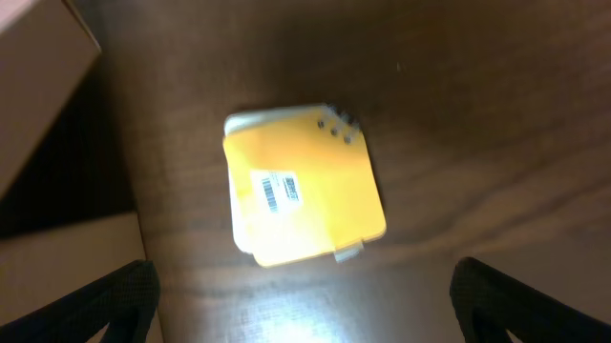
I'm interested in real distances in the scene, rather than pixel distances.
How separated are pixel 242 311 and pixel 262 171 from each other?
9.5cm

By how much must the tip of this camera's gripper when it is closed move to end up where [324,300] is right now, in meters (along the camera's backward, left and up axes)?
(-0.100, -0.014, -0.048)

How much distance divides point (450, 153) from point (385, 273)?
0.274 feet

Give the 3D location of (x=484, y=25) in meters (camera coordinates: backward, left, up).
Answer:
(-0.183, -0.108, 0.087)

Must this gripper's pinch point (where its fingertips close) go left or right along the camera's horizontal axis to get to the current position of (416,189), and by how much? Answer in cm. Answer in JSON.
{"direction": "right", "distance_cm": 7.0}

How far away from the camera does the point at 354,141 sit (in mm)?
176

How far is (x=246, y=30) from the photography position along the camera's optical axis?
193 mm

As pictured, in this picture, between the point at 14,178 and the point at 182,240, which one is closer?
the point at 14,178

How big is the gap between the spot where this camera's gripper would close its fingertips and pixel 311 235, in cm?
8.3

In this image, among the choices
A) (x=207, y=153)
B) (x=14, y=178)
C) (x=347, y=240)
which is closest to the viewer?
(x=14, y=178)

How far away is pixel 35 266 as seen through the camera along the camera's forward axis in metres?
0.127

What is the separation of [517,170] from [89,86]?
10.85 inches

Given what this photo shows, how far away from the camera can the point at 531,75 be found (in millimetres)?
182

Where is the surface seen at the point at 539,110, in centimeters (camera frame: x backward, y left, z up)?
(-18.2, -14.1, 3.5)

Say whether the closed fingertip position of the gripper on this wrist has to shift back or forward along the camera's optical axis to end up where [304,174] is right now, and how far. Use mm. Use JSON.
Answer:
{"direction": "forward", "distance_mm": 81}

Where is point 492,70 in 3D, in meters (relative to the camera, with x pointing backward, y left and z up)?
(-0.183, -0.113, 0.060)

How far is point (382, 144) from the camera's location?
0.622 feet

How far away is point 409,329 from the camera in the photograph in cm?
19.2

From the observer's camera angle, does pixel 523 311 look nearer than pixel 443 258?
Yes

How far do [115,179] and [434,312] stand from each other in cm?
22.0

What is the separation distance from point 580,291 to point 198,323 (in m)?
0.237

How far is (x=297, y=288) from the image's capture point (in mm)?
196

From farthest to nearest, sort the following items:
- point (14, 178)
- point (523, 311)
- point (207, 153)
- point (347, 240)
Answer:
point (207, 153), point (347, 240), point (14, 178), point (523, 311)

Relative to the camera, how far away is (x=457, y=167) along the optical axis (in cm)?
18.7

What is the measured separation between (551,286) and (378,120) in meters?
0.144

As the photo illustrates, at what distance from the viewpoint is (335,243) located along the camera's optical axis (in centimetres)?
17.7
